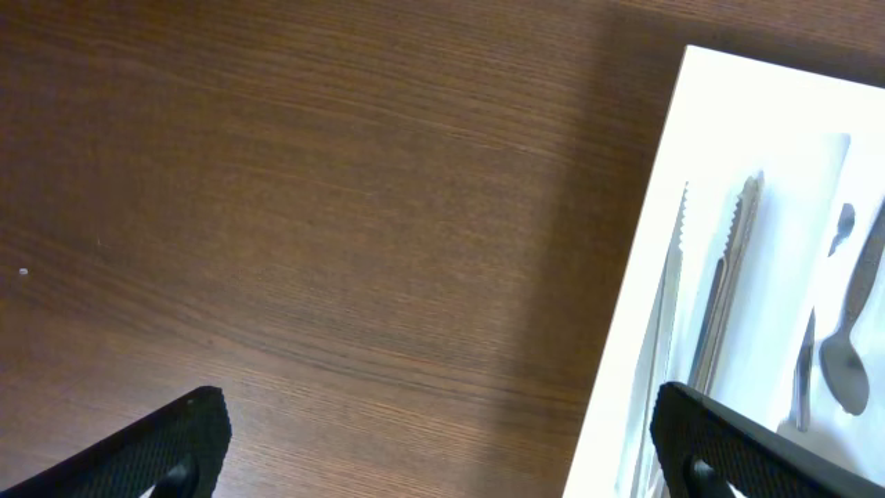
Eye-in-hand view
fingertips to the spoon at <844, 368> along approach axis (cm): 14.0
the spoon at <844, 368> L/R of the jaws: right
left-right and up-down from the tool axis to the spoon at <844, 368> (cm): right 24.2, down 11.1
